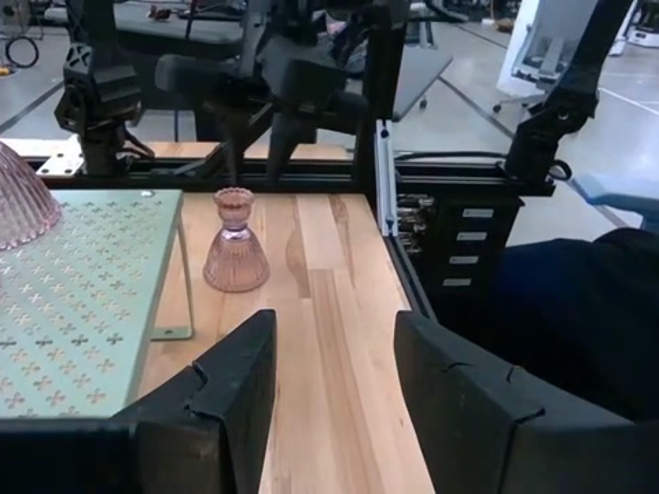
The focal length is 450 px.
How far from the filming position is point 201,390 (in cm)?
6.5

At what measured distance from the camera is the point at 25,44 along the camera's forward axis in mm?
3507

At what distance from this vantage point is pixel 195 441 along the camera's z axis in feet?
0.15

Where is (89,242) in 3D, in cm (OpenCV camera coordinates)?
(-15.0, -0.3, 26.6)

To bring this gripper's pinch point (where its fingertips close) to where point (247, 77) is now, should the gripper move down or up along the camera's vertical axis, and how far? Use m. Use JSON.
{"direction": "up", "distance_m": 0.164}

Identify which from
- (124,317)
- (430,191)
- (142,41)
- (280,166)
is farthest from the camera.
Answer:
(142,41)

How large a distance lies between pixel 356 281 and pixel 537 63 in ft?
12.51

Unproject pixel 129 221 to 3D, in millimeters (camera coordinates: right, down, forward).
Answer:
(-136, -17, 294)

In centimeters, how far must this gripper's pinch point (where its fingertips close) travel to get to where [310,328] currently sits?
32.6

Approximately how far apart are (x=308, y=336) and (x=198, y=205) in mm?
284

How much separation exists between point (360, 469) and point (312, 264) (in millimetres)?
252

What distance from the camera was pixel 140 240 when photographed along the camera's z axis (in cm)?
27.6

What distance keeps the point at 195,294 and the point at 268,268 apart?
8.4 centimetres

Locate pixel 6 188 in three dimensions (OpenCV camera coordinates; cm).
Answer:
(-18.8, -3.4, 24.5)

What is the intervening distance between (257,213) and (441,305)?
0.35 metres

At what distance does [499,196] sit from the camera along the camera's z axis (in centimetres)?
66.3

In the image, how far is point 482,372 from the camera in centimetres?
7.5

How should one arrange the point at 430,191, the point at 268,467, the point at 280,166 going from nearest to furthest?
the point at 268,467
the point at 280,166
the point at 430,191

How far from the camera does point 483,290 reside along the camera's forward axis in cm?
75.4

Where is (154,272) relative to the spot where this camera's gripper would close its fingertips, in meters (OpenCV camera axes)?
(-0.105, -0.005, 0.143)

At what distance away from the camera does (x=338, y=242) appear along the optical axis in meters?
0.57

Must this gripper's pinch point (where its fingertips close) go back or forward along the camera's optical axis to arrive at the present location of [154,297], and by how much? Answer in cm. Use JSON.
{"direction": "forward", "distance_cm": 12.7}

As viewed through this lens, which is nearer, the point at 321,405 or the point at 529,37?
the point at 321,405

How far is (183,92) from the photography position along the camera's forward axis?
34.7 cm

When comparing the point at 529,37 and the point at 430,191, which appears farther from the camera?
the point at 529,37

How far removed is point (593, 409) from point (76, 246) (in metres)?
0.28

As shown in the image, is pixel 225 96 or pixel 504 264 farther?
pixel 504 264
